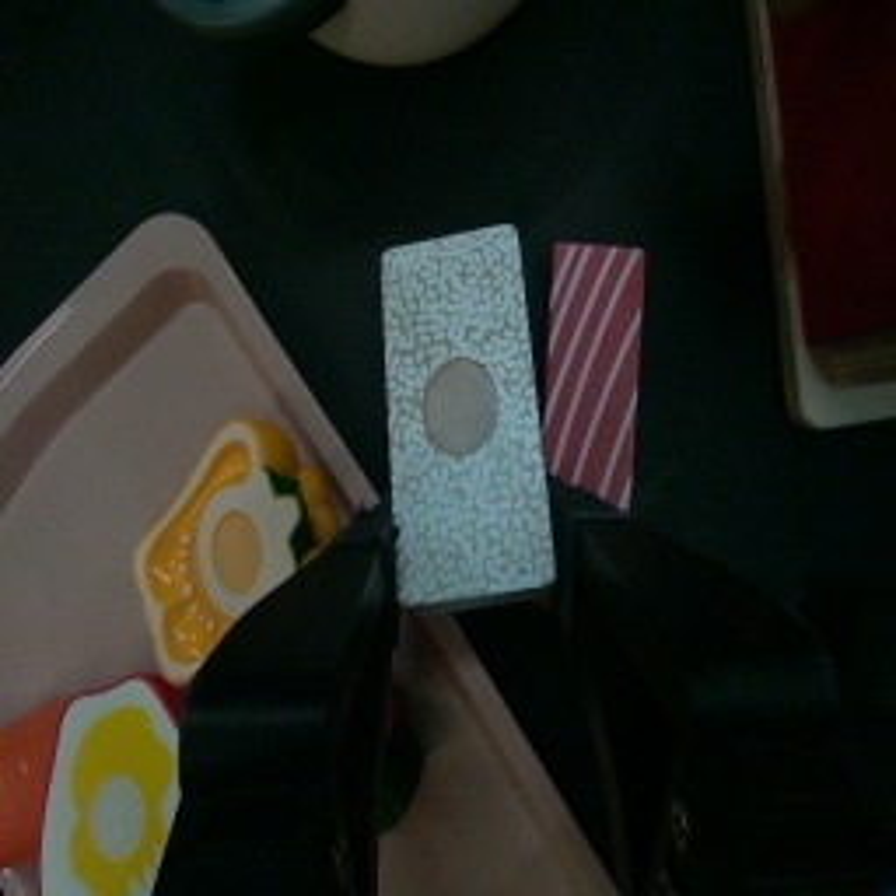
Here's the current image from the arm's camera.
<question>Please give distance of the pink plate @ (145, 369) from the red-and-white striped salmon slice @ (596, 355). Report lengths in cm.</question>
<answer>roughly 13.9cm</answer>
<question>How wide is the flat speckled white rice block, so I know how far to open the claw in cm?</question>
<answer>roughly 3.3cm</answer>
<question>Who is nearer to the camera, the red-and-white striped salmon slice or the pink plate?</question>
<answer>the red-and-white striped salmon slice</answer>
